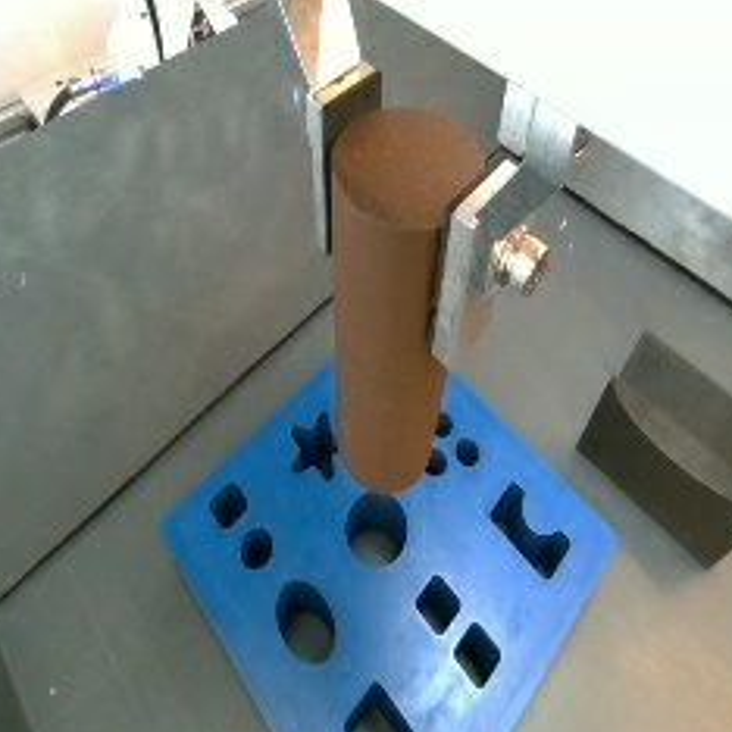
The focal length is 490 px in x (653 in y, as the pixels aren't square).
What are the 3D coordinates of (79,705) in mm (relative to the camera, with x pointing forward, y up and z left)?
(323, -171, 192)

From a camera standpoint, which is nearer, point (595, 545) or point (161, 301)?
point (595, 545)

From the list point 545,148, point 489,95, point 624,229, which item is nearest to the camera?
point 545,148

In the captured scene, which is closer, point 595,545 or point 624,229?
point 595,545

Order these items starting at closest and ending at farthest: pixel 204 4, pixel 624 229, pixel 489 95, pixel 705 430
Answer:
pixel 705 430
pixel 624 229
pixel 489 95
pixel 204 4

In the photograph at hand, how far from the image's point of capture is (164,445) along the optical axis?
1.340ft

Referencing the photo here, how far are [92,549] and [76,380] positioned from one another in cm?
9.9

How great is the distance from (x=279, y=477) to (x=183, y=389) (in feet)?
0.400

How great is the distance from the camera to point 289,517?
33.6 cm

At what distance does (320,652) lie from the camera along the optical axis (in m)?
0.342

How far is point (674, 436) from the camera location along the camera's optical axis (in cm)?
42.2

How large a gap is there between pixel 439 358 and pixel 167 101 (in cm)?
35.9

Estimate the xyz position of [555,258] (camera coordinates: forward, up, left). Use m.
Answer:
(0.537, 0.089, -0.207)

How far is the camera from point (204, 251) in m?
0.424

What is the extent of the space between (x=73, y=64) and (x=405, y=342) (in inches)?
32.26

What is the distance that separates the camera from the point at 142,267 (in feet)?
1.297

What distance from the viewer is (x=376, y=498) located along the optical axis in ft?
1.152

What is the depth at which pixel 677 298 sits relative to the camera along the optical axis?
0.509 m

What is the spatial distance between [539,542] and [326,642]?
0.159 m

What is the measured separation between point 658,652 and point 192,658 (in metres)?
0.329

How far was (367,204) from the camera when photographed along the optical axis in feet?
0.404

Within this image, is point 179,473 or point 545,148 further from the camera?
point 179,473

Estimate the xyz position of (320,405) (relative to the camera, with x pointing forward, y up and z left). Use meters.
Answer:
(0.382, -0.023, 0.035)
